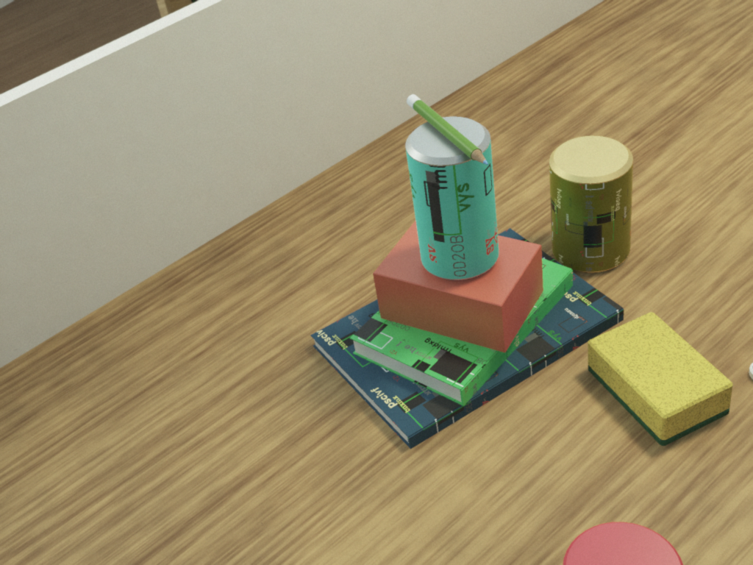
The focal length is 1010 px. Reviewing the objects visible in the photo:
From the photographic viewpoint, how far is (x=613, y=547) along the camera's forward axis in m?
0.617

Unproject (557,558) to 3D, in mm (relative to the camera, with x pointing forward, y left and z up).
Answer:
(727, -130, -198)

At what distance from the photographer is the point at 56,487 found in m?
0.844

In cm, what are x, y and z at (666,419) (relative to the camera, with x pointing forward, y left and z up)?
(77.1, -22.0, -10.4)

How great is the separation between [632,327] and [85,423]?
481 millimetres

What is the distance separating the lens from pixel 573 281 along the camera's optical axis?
0.931 meters

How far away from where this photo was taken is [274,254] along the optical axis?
104.6cm

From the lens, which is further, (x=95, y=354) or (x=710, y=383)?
(x=95, y=354)

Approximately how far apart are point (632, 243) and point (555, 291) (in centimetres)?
12.9

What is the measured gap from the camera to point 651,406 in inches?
30.72

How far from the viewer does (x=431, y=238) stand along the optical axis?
817mm

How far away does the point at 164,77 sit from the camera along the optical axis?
959 millimetres

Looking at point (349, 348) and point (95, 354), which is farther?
point (95, 354)

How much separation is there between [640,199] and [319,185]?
0.348 metres

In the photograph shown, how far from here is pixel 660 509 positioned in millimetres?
747

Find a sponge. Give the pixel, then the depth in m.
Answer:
(659,378), 0.798 m

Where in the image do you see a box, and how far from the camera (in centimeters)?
[462, 303], 83.2 centimeters

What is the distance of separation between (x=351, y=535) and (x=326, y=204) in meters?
0.435
